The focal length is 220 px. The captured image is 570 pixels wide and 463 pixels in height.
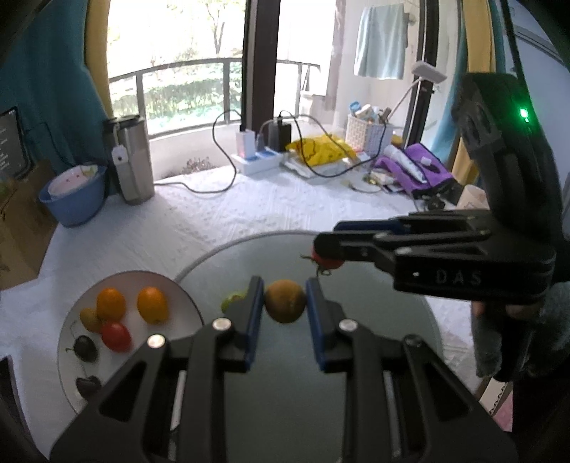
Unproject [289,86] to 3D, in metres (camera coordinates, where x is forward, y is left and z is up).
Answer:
(1.796, -0.072, 1.396)

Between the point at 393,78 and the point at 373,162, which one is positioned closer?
the point at 373,162

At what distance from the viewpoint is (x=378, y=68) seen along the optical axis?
1.213 metres

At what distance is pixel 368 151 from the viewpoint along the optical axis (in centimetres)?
48.4

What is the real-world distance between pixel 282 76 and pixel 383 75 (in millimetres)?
965

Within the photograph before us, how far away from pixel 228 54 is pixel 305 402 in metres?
2.107

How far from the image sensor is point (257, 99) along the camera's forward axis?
1.548 ft

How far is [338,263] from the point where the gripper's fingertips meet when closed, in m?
0.047

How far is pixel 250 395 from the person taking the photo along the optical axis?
14.0 cm

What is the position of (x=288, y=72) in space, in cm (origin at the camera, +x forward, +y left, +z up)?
(169.8, -6.1, 150.8)

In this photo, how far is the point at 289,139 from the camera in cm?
46.6

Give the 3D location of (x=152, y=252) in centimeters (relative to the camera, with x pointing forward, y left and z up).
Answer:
(25.9, 17.7, -3.1)

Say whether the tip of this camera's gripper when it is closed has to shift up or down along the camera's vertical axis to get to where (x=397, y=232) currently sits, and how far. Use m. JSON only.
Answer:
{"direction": "up", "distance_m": 0.033}

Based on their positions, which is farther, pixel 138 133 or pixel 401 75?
pixel 401 75

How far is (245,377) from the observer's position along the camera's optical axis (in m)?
0.152

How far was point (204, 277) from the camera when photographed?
0.769ft

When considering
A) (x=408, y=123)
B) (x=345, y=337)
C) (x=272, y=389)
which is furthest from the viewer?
(x=408, y=123)

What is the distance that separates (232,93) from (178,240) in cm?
185.3

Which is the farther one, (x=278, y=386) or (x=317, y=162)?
(x=317, y=162)

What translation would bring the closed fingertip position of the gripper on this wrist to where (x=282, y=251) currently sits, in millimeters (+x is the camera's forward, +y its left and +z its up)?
(145, 0, 8)

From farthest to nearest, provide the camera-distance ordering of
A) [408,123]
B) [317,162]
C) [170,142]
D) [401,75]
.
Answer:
[170,142] → [401,75] → [408,123] → [317,162]

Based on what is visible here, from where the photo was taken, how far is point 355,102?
1.541 feet

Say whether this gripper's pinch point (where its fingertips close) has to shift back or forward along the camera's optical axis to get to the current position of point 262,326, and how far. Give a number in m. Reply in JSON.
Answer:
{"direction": "forward", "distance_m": 0.063}

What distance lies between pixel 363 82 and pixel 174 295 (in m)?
2.250

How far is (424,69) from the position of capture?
0.321 meters

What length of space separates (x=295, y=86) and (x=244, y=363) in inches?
89.81

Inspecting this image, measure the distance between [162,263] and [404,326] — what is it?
0.296 meters
